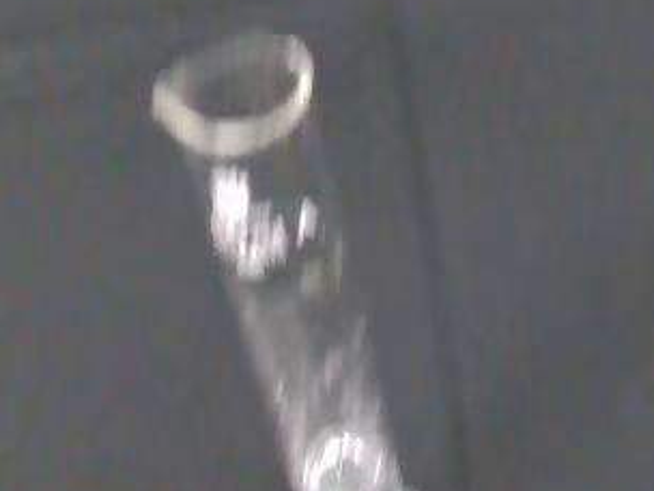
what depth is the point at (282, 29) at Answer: ~58.1 cm
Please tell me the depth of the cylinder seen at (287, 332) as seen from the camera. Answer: ~28.8 cm
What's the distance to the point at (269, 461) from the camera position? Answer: ~43.7 cm
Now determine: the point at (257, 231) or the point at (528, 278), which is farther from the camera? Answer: The point at (528, 278)
